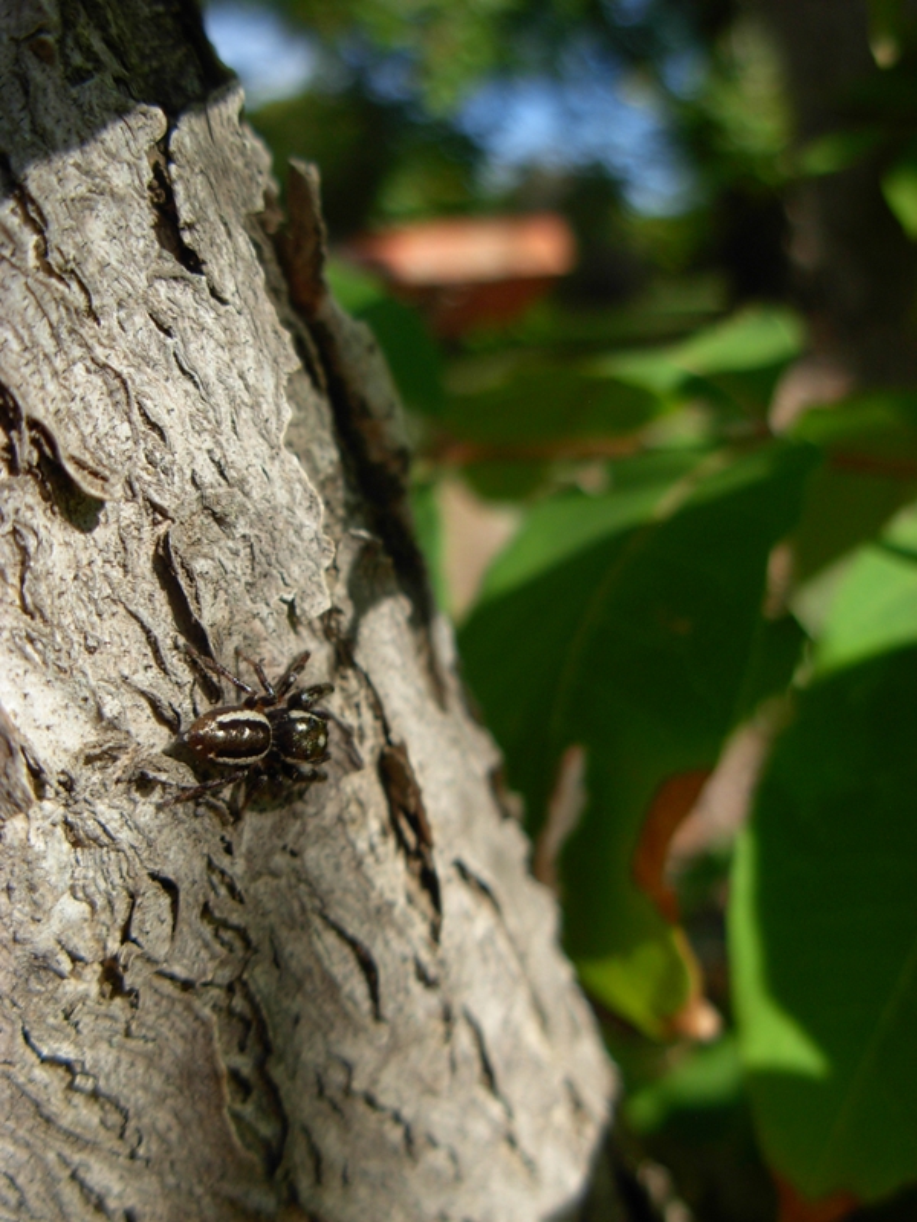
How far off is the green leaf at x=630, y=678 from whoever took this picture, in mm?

158 mm.

